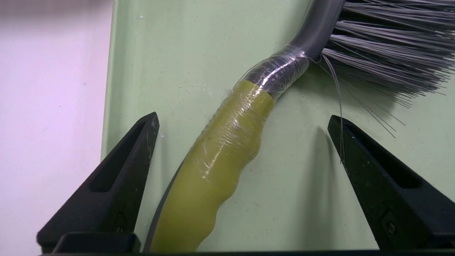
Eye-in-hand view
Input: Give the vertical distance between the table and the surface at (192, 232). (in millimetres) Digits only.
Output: 28
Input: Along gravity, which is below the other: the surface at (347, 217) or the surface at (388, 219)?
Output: surface at (347, 217)
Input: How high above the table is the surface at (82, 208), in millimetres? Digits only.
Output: 66
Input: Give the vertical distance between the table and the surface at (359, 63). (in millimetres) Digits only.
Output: 25
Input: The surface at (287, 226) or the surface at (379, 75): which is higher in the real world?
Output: surface at (379, 75)
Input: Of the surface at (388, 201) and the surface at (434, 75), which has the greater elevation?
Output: surface at (388, 201)
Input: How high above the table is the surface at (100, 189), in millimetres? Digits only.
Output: 59
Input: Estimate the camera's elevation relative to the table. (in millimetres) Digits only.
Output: 135
